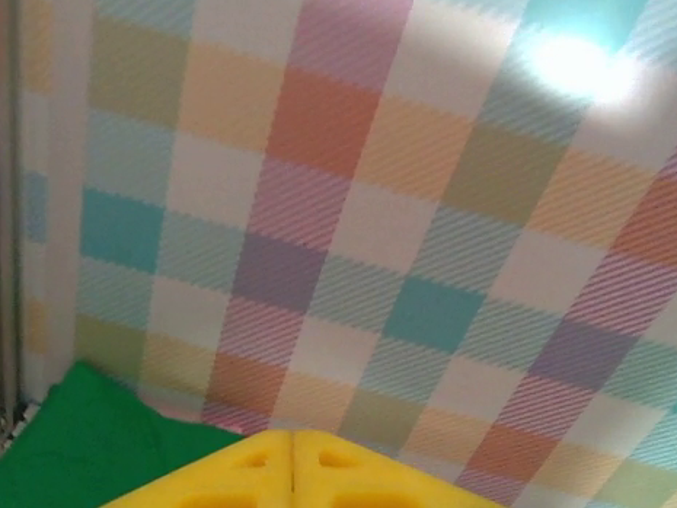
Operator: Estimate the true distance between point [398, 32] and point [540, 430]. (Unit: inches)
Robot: 19.9 inches.
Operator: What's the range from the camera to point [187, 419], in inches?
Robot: 29.2 inches.
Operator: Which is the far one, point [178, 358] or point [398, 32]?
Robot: Point [178, 358].
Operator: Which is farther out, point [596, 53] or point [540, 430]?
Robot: Point [540, 430].
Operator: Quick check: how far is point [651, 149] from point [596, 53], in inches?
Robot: 4.2 inches.
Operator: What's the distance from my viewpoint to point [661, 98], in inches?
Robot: 19.8 inches.
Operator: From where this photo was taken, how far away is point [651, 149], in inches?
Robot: 20.7 inches.
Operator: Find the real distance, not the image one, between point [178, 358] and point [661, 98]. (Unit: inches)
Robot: 22.3 inches.
